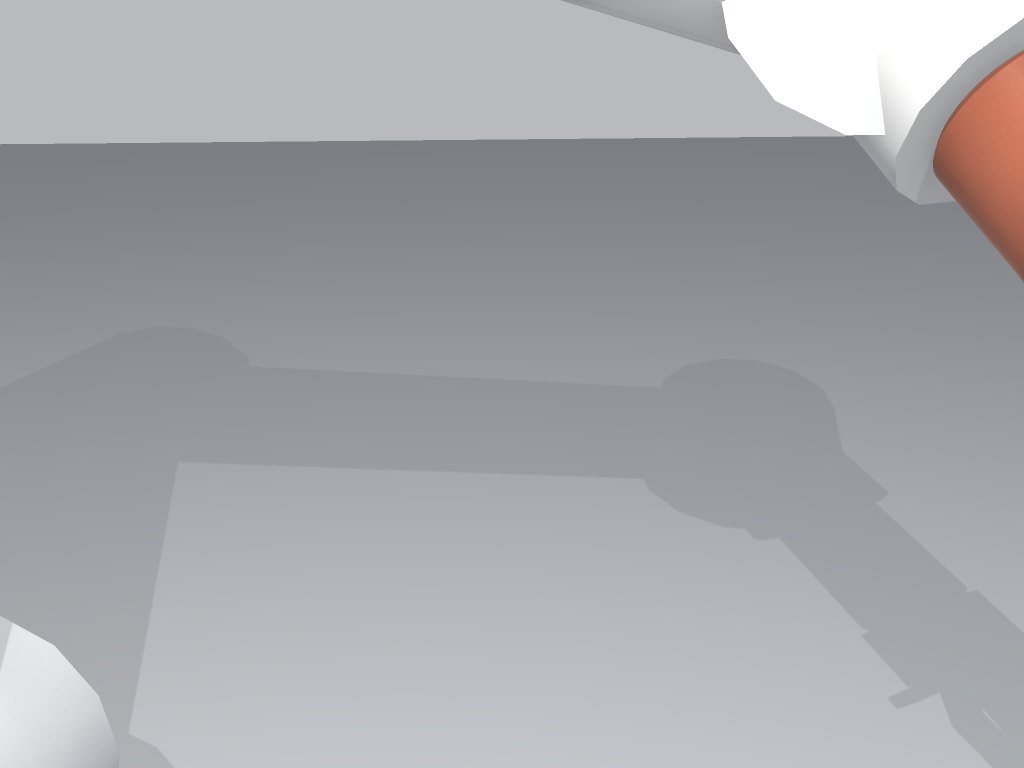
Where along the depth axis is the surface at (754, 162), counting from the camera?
130.6 inches
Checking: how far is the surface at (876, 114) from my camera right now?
12.2 inches
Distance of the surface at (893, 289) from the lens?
63.2 inches
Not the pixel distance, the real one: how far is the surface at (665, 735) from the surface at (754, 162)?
116.1 inches
